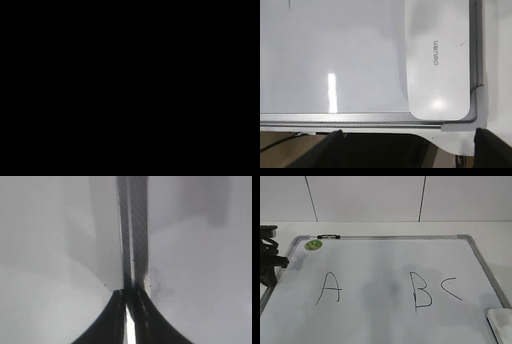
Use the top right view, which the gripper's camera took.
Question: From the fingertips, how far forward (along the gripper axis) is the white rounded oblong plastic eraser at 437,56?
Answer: 11.4 centimeters

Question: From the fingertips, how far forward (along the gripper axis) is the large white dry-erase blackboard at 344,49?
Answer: 17.7 centimeters

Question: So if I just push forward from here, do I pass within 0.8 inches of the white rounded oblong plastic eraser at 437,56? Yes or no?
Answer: no

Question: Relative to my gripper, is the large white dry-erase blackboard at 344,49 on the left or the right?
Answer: left

